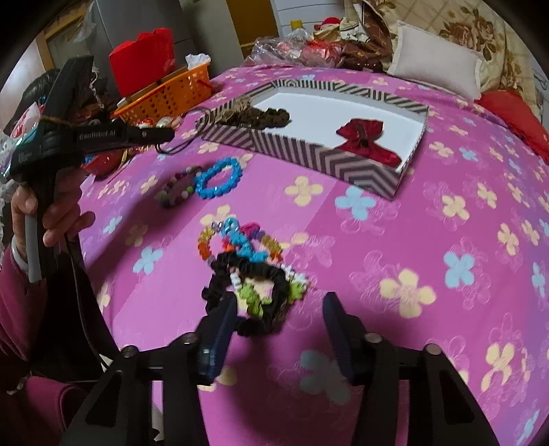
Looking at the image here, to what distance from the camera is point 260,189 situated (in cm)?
22.0

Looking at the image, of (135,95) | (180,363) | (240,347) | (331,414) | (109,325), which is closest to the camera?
(180,363)

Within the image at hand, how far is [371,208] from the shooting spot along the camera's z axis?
0.179 metres

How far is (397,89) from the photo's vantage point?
0.322 m

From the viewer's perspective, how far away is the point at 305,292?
0.150 metres

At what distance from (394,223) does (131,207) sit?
13.52 inches

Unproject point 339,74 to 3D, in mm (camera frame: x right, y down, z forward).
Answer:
(194, -520, 473)

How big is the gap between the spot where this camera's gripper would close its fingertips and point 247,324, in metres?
0.026

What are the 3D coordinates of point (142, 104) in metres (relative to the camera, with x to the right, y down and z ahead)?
(-0.337, -0.351, 0.368)

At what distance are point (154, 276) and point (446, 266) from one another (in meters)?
0.268

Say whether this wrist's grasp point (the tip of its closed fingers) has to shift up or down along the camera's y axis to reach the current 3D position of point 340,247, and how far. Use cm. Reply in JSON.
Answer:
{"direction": "up", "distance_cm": 3.3}

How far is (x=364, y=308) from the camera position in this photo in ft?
0.439

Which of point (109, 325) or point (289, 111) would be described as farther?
point (289, 111)

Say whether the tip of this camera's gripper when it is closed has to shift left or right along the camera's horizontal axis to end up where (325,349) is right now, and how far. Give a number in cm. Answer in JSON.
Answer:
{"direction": "right", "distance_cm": 3.2}

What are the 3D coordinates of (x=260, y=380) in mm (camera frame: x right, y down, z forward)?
(-10, 91, 120)

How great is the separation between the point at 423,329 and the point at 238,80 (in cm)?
80.7

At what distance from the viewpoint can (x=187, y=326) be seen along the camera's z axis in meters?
0.152

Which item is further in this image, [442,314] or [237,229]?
[237,229]

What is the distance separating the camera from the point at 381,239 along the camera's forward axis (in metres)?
0.160

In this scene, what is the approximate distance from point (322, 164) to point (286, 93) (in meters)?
0.312

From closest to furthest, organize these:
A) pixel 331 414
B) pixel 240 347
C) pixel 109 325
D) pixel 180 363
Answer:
1. pixel 180 363
2. pixel 331 414
3. pixel 240 347
4. pixel 109 325

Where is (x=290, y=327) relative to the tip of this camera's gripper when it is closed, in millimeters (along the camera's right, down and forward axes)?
(9, 21, 9)

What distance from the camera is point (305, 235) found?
176mm

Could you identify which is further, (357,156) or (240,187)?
(240,187)

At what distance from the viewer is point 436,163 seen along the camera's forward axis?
19.8cm

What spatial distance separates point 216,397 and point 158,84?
0.674 metres

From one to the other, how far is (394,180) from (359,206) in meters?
0.042
